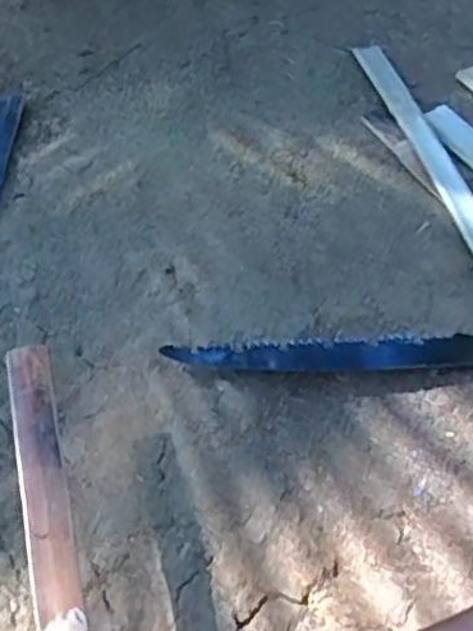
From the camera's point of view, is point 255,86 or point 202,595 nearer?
point 202,595

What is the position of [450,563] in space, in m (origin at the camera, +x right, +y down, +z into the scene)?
(0.161, 0.187, 0.613)

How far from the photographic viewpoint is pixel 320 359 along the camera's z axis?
690mm

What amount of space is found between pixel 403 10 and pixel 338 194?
0.360 metres

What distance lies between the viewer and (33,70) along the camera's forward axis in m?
0.979

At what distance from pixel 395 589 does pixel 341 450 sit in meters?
0.116

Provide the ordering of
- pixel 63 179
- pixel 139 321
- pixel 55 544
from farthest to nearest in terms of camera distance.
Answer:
pixel 63 179 > pixel 139 321 > pixel 55 544

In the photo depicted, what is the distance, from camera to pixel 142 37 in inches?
39.23

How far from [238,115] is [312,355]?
35.6cm

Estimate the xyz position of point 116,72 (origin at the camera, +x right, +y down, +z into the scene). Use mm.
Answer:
(-159, -326, 969)

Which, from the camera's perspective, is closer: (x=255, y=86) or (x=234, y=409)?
(x=234, y=409)

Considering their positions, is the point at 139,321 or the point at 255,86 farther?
the point at 255,86

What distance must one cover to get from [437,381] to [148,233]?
1.054 feet

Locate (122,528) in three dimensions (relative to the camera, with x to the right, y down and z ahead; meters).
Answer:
(-0.094, 0.172, 0.623)

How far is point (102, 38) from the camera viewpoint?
100.5cm

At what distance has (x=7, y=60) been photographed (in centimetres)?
99.2

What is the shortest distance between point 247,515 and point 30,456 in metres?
0.193

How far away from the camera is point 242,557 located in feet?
2.010

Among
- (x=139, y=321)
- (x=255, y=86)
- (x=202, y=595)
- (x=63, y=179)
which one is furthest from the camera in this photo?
(x=255, y=86)

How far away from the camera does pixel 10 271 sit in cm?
76.0

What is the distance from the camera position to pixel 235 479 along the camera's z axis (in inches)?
25.33

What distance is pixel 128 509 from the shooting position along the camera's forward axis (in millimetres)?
632

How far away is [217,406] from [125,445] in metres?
0.088
